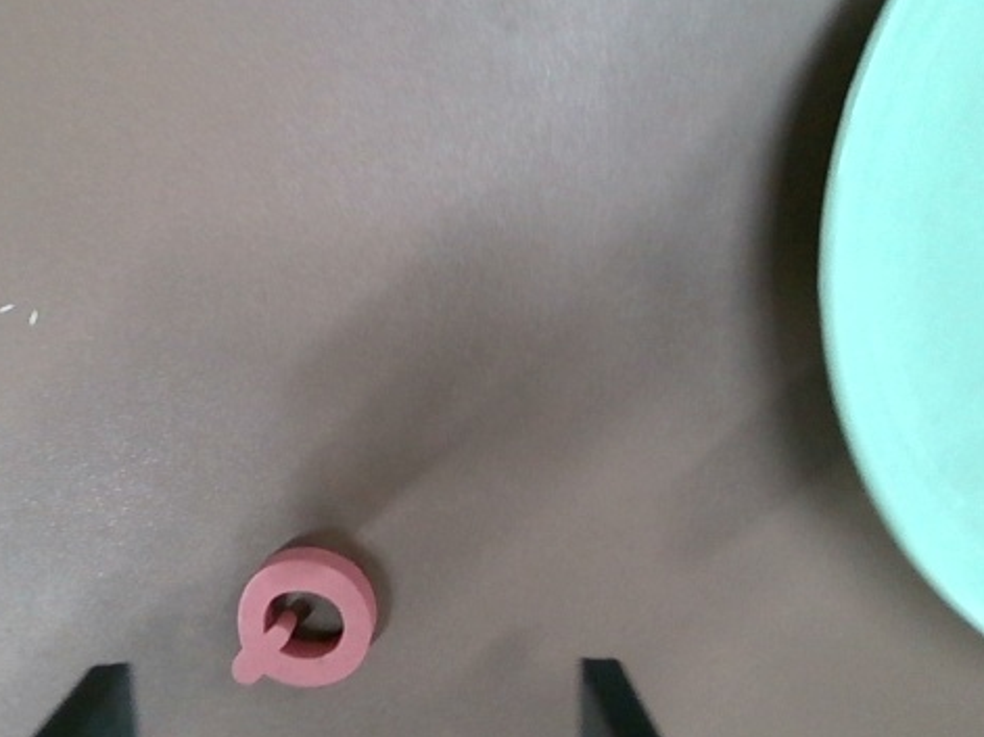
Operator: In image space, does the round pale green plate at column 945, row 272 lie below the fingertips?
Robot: No.
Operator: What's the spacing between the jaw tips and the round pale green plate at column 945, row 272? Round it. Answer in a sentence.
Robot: Measured from the fingertips, the round pale green plate at column 945, row 272 is 15 cm away.
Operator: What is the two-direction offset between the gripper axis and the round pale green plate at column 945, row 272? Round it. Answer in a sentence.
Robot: To center the round pale green plate at column 945, row 272 on the tool axis, the gripper moves 12 cm to the right and 8 cm up.
